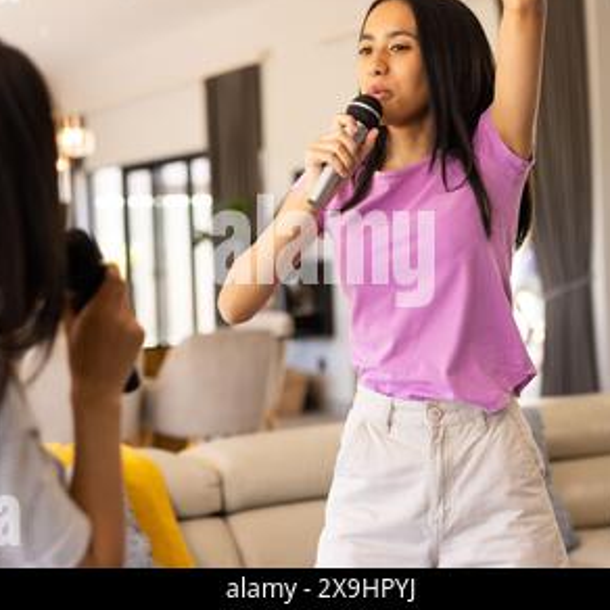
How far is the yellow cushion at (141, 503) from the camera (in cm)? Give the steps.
Edges: (69, 442), (189, 567)
Physical span ≈ 30.7 cm
Apparent span = √((189 − 69)² + (567 − 442)²) = 173 px
Focal length ≈ 1170 px
Distance from the camera = focal length × physical span ÷ apparent span = 1170 × 30.7 ÷ 173 = 207.6 cm
